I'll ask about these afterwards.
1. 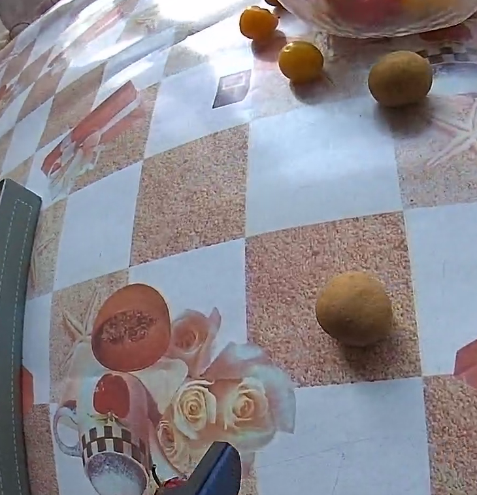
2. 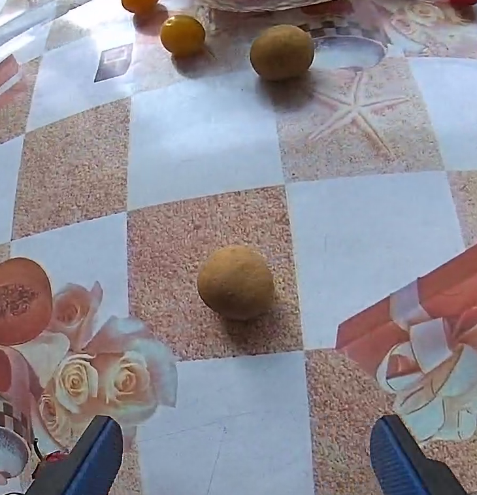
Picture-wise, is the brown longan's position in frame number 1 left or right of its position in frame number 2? right
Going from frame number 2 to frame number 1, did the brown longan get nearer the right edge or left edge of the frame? right edge
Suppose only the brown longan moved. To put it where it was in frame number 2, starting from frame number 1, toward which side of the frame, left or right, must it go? left
